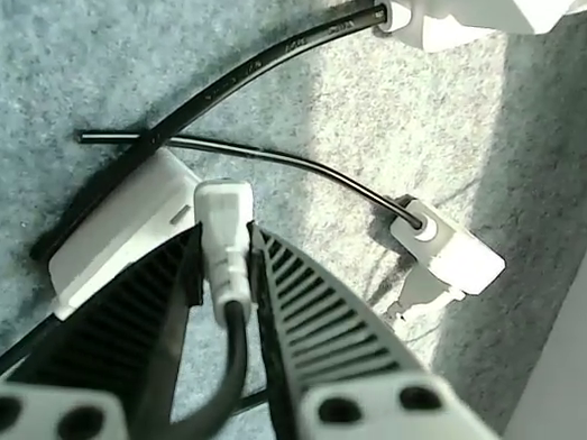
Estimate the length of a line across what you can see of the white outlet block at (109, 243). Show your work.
True size: about 5.0 cm
Edges: (55, 290), (192, 173)
Apparent size = sqrt((192 - 55)^2 + (290 - 173)^2) = 180 px
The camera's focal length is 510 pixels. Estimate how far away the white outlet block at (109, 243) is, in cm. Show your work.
Distance from the camera = focal length * true size / apparent size = 510 * 5.0 / 180 = 14.2 cm
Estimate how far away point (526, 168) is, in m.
0.249
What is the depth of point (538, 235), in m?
0.290
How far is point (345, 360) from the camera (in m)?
0.084
